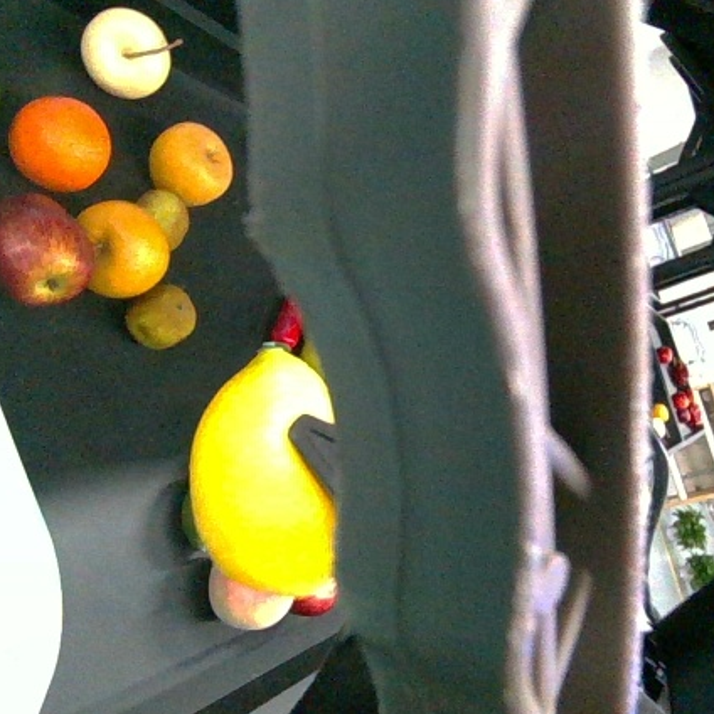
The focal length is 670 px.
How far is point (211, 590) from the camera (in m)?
0.565
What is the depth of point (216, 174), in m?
0.679
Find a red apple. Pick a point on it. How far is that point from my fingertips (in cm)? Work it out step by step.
Where the fingertips would meet: pixel (442, 536), depth: about 10.2 cm
Red apple: pixel (41, 253), depth: about 47.9 cm
Forward = object depth - fingertip depth = 47.9 - 10.2 = 37.7 cm
Right of the fingertips: about -25.4 cm
Down from the fingertips: about -12.3 cm
Total distance = sqrt(forward^2 + right^2 + down^2) = sqrt(37.7^2 + (-25.4)^2 + (-12.3)^2) = 47.1 cm
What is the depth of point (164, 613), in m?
0.553
